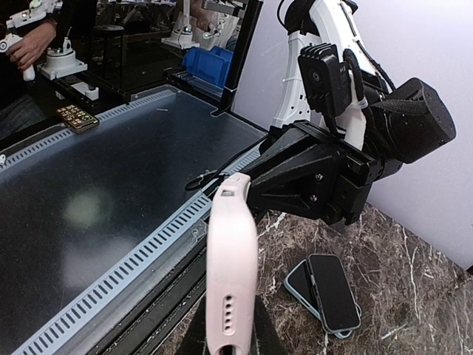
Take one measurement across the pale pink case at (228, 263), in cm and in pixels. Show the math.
Physical size ≈ 1.2 cm
Opposite edges: (207, 263), (257, 264)
Apparent size = √((257 - 207)² + (264 - 263)²) = 50 px
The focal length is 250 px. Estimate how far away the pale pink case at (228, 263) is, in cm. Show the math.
Distance = focal length · physical size / apparent size = 250 · 1.2 / 50 = 6.0 cm
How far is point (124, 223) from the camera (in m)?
0.40
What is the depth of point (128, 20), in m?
2.85
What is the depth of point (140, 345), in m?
0.06
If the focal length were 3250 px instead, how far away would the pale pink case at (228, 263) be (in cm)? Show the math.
Distance = focal length · physical size / apparent size = 3250 · 1.2 / 50 = 78.0 cm
